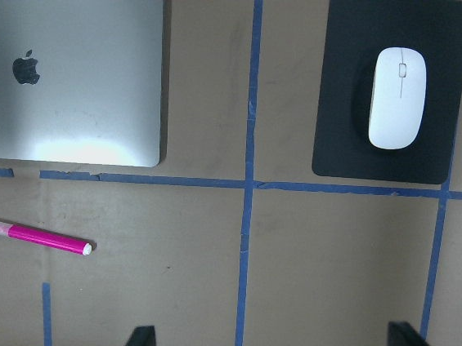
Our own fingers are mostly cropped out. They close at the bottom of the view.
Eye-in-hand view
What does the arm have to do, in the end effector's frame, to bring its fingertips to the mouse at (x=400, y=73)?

16.1 centimeters to the right, 16.2 centimeters up, 27.7 centimeters forward.

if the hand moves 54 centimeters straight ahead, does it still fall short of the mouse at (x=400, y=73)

Nope.

